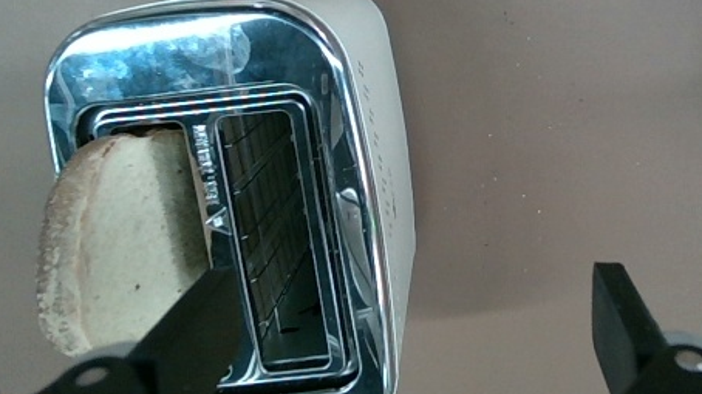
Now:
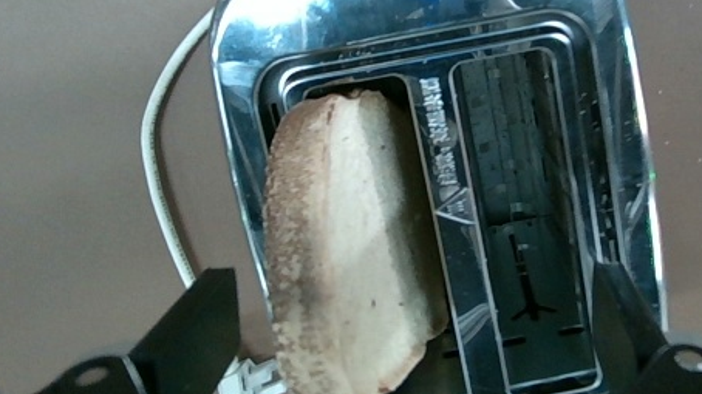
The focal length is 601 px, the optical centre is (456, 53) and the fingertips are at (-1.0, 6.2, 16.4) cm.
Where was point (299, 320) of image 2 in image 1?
[53, 292]
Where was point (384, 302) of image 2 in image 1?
[154, 287]
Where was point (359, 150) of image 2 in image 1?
[144, 174]
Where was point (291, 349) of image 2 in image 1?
[47, 312]
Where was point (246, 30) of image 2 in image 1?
[67, 82]
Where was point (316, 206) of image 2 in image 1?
[76, 214]
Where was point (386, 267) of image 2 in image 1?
[163, 262]
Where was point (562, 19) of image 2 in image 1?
[296, 90]
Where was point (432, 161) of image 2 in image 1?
[201, 185]
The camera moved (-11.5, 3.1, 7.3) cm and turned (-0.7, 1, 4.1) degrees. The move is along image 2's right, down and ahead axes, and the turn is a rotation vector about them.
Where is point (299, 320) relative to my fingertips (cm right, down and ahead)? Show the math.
Match in image 1: (53, 292)
Lens distortion: small
Without the rotation = (53, 292) rotated by (0.7, -1, -4.1) degrees = (58, 315)
Disparity in x = 58 - 299 = -241 px
Pixels from centre = 58 - 456 = -398 px
Depth = (focal length × move right - pixels from centre × move ahead) / disparity = (601 × (-11.5) - (-398) × 7.3) / (-241) = (-6911.5 - (-2905.4)) / (-241) = -4006.1 / (-241) = 16.6 cm
Right of the camera = (x - centre x) × depth / focal length = (299 - 456) × 16.6 / 601 = -4.3 cm
Down from the camera = (y - centre y) × depth / focal length = (320 - 53) × 16.6 / 601 = 7.4 cm
From the fingertips = (right, down, depth) - fingertips = (-4.3, 7.4, 16.6) - (-1.0, 6.2, 16.4) = (-3.3, 1.2, 0.2) cm
Is that point where the fingertips would close? maybe
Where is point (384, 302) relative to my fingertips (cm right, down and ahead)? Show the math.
Match in image 1: (154, 287)
Lens distortion: small
Without the rotation = (154, 287) rotated by (0.7, -1, -4.1) degrees = (160, 302)
Disparity in x = 160 - 384 = -224 px
Pixels from centre = 160 - 456 = -296 px
Depth = (focal length × move right - pixels from centre × move ahead) / disparity = (601 × (-11.5) - (-296) × 7.3) / (-224) = (-6911.5 - (-2160.8)) / (-224) = -4750.7 / (-224) = 21.2 cm
Right of the camera = (x - centre x) × depth / focal length = (384 - 456) × 21.2 / 601 = -2.5 cm
Down from the camera = (y - centre y) × depth / focal length = (302 - 53) × 21.2 / 601 = 8.8 cm
From the fingertips = (right, down, depth) - fingertips = (-2.5, 8.8, 21.2) - (-1.0, 6.2, 16.4) = (-1.5, 2.6, 4.8) cm
Is that point where the fingertips would close? no
